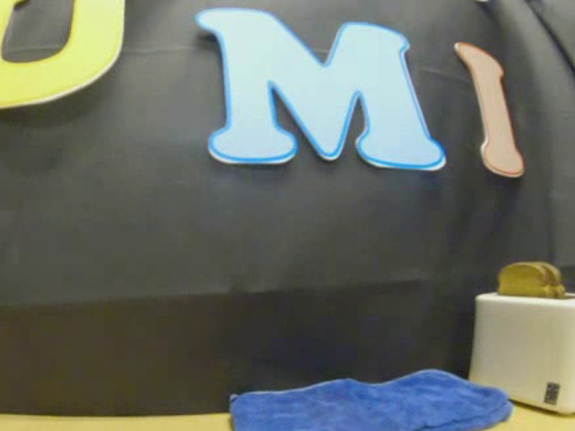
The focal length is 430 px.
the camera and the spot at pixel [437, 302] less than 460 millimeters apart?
nope
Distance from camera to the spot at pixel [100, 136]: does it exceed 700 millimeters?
nope
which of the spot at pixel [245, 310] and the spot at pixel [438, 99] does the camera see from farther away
The spot at pixel [438, 99].
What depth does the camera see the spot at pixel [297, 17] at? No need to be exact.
It's 673 millimeters away.
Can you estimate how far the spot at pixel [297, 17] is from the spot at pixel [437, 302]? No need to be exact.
About 578 millimeters, straight-line.
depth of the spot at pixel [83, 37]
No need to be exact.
I'd estimate 538 millimeters.
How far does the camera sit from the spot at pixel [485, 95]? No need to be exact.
It's about 785 millimeters away.
